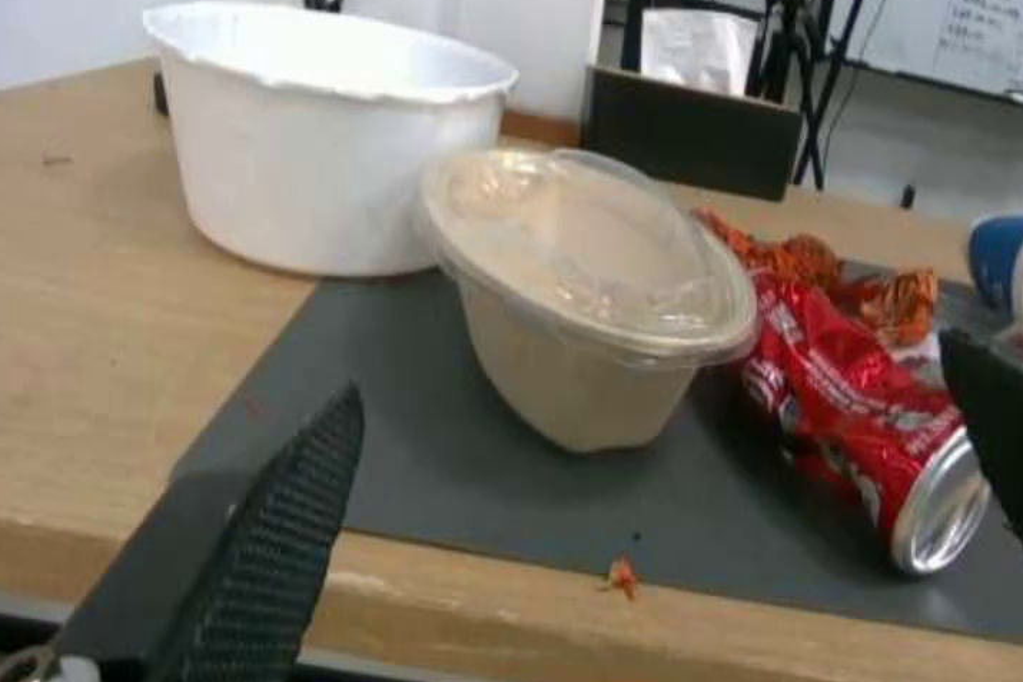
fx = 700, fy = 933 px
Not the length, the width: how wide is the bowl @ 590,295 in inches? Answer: 6.7
